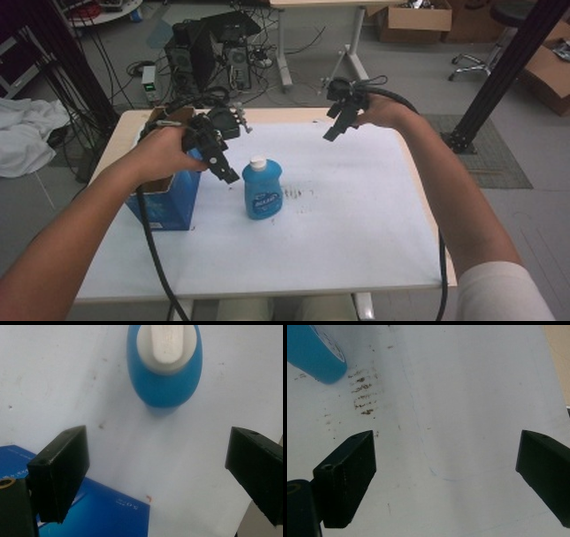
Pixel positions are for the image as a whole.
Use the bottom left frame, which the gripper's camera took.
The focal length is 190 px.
the spot at (105, 389) camera distance = 29.7 centimeters
depth order the white cap at pixel (166, 344) vs the spot at (148, 412) - farther = the spot at (148, 412)
distance between the white cap at pixel (166, 344) and the spot at (148, 412) = 20.0 centimeters
the spot at (277, 475) depth value = 7.2 centimeters
extra camera distance the spot at (136, 435) compared to the spot at (6, 489) = 23.5 centimeters
sensor-to-spot at (131, 484) distance = 30.5 centimeters
true distance the spot at (136, 435) to the spot at (105, 389) = 8.5 centimeters
3D distance between the spot at (277, 475) and the spot at (6, 489) = 9.6 centimeters
